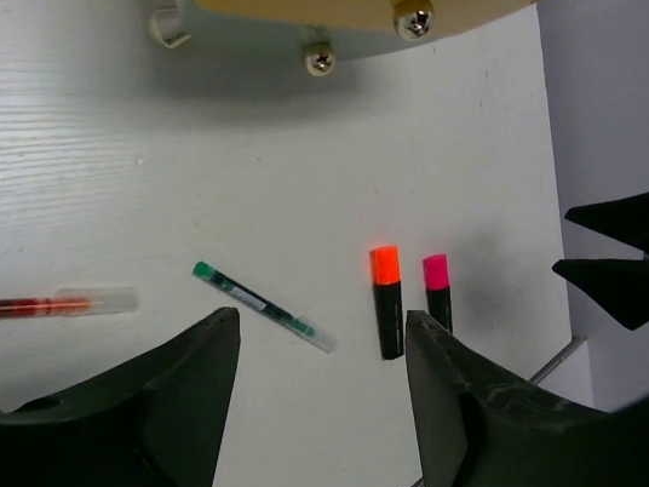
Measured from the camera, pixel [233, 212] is 34.4 cm away.
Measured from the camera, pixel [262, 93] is 36.3 cm away.
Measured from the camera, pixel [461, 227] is 53.6 cm away.
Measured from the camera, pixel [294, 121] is 38.3 cm away.
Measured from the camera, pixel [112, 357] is 28.7 cm away.
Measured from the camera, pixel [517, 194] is 62.3 cm away.
